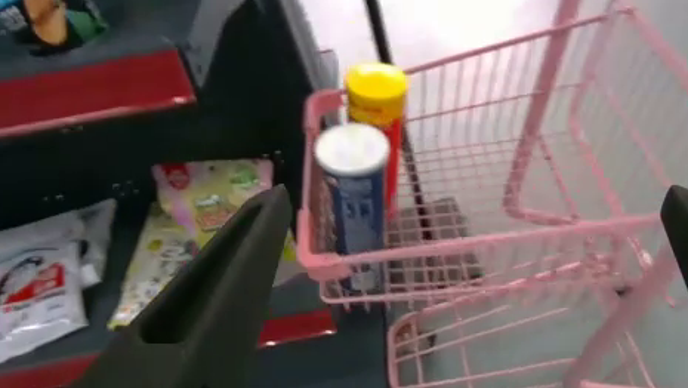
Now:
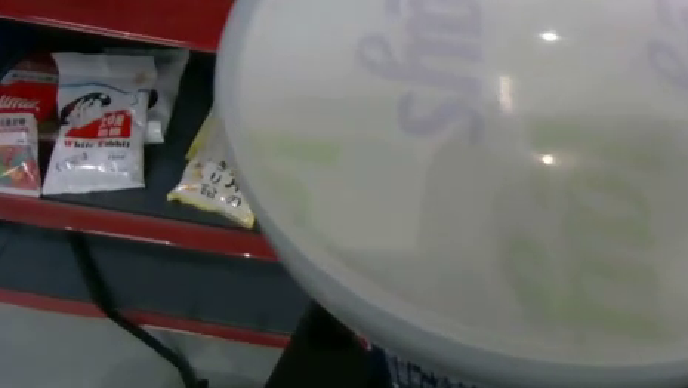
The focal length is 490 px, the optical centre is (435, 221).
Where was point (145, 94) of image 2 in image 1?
[75, 243]
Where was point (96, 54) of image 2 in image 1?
[24, 224]
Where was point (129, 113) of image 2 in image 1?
[61, 264]
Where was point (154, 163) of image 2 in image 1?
[95, 303]
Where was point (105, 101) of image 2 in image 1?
[38, 262]
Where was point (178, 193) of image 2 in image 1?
[119, 319]
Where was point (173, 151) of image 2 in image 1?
[111, 286]
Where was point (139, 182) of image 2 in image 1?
[81, 323]
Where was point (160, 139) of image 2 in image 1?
[96, 280]
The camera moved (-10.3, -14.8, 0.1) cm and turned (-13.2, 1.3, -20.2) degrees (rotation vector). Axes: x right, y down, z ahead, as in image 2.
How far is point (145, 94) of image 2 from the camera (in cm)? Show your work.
Same point in image 1: (75, 243)
Lens distortion: small
Without the rotation = (75, 243) rotated by (13.2, -1.3, 20.2) degrees = (76, -7)
Disparity in y = -7 - 94 = -101 px
Pixels from centre = -7 - 221 = -228 px
Depth = (focal length * move down - pixels from centre * move ahead) / disparity = (490 * (-14.8) - (-228) * 0.1) / (-101) = (-7252 - (-22.8)) / (-101) = -7229.2 / (-101) = 71.6 cm
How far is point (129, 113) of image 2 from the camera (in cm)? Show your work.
Same point in image 1: (61, 264)
Lens distortion: small
Without the rotation = (61, 264) rotated by (13.2, -1.3, 20.2) degrees = (57, 10)
Disparity in y = 10 - 113 = -103 px
Pixels from centre = 10 - 221 = -211 px
Depth = (focal length * move down - pixels from centre * move ahead) / disparity = (490 * (-14.8) - (-211) * 0.1) / (-103) = (-7252 - (-21.1)) / (-103) = -7230.9 / (-103) = 70.2 cm
